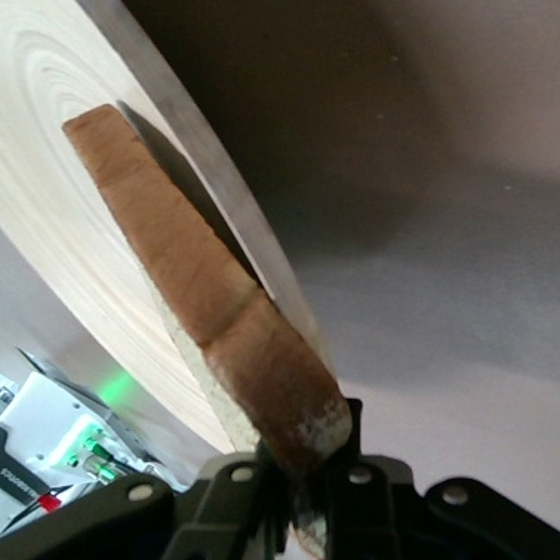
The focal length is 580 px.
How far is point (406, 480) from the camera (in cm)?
12.4
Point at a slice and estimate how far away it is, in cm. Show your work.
Pixel: (214, 294)
Opposite edges: (171, 310), (237, 260)
Size in the image = sqrt((237 - 171)^2 + (310 - 260)^2) = 83 px
Physical size: about 1.8 cm
Distance from the camera = focal length * physical size / size in the image = 580 * 1.8 / 83 = 12.6 cm
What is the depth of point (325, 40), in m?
0.167
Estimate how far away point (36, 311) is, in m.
0.615
